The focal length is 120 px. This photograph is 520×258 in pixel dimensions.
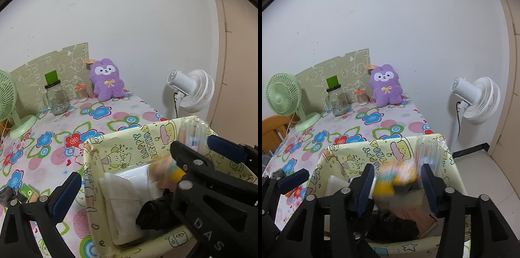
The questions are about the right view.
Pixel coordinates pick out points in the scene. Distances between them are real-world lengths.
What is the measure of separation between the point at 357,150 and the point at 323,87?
1.927 feet

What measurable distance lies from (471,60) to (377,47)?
0.575m

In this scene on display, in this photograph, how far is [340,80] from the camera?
23.17 inches

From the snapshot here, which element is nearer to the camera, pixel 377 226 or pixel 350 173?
pixel 377 226

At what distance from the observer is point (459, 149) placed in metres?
0.996

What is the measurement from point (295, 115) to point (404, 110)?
701 mm

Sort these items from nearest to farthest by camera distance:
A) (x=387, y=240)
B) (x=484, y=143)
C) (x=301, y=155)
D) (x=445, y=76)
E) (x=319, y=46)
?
1. (x=387, y=240)
2. (x=301, y=155)
3. (x=319, y=46)
4. (x=445, y=76)
5. (x=484, y=143)

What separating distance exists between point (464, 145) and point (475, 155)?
254 mm

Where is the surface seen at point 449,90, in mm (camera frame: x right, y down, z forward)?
(362, -249, 679)

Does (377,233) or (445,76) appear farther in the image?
(445,76)

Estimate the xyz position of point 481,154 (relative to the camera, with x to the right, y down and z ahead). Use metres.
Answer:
(0.966, 0.263, 1.030)

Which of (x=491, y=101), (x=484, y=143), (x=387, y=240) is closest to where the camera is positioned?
(x=387, y=240)

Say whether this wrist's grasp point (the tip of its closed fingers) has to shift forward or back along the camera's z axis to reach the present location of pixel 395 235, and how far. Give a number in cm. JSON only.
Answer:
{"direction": "back", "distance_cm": 2.4}

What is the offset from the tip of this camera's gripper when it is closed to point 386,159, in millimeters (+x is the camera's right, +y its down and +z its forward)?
(-16, 7, 71)

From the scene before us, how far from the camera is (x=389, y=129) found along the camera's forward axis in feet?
1.249

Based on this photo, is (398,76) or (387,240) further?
(398,76)

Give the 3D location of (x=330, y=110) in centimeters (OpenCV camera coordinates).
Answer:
(-36.0, -11.6, 65.3)

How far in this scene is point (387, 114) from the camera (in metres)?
0.469

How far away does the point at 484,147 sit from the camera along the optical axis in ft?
3.441

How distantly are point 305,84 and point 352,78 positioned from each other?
29.6cm

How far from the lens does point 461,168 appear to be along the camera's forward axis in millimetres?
975

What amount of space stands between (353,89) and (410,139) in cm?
55.7

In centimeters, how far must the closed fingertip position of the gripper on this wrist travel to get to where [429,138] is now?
7.6

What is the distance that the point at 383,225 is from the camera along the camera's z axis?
0.115 meters

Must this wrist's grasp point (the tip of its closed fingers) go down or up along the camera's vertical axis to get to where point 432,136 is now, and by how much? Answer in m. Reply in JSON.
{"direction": "up", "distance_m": 0.034}

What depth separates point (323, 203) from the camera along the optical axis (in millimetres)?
64

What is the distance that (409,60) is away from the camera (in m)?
0.571
